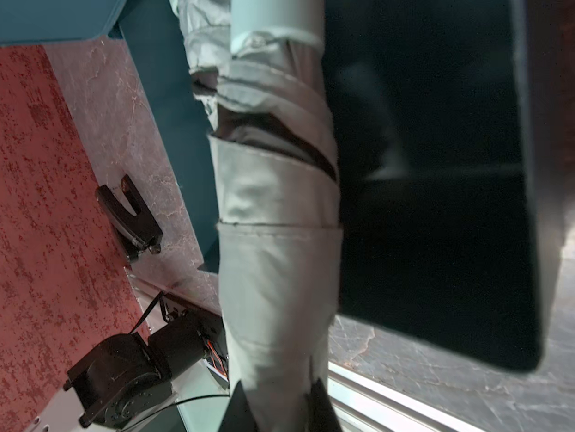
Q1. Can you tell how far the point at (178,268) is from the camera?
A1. approximately 0.432 m

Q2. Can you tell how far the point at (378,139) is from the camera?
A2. approximately 0.162 m

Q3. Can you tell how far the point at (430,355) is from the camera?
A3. approximately 0.187 m

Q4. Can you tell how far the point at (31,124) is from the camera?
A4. approximately 0.544 m

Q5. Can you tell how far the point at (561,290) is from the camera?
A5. approximately 0.132 m

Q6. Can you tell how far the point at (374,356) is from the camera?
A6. approximately 0.220 m

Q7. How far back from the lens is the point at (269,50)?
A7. approximately 0.086 m

